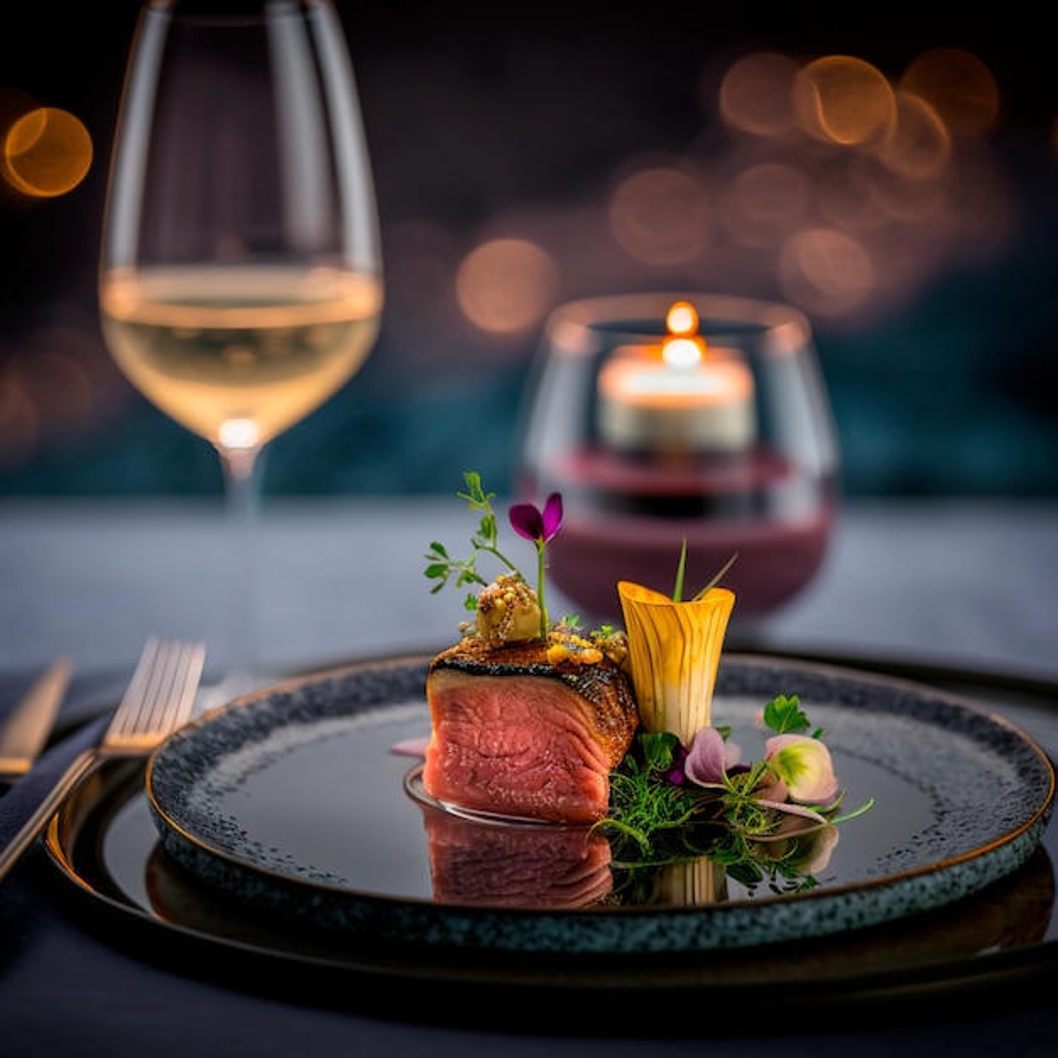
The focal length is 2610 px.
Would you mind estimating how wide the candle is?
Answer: 5.4 centimeters or so.
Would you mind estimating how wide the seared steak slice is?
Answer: 5.0 centimeters or so.
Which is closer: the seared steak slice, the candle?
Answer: Pretty sure it's the seared steak slice.
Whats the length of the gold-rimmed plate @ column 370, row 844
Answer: 21.7 centimeters end to end.
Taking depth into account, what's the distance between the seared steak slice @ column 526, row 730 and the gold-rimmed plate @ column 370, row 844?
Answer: The distance is about 6.1 centimeters.
